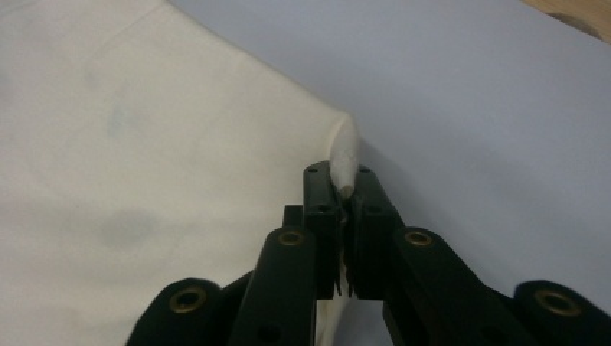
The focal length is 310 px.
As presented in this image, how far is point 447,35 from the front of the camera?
0.177m

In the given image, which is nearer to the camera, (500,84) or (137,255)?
(137,255)

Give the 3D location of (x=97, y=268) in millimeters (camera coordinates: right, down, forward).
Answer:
(-89, 41, 134)

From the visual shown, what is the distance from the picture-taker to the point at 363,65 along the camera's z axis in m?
0.170

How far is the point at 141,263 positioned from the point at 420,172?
13.0 cm

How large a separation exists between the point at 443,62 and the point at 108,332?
20.2cm

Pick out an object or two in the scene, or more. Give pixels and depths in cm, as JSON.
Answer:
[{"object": "cloth", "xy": [144, 157], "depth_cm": 15.4}]

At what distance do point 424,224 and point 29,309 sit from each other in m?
0.169

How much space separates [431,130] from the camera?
0.153 m

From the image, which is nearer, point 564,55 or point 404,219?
point 404,219

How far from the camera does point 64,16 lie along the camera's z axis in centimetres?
19.8

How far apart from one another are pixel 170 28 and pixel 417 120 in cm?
15.4

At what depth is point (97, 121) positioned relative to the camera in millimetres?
164

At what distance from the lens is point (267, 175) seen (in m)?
0.137

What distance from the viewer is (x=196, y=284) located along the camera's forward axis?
0.061 meters

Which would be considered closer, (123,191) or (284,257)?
(284,257)

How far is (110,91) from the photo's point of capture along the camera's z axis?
172 millimetres

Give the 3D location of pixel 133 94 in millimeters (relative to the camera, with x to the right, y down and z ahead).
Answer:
(-94, -43, 170)
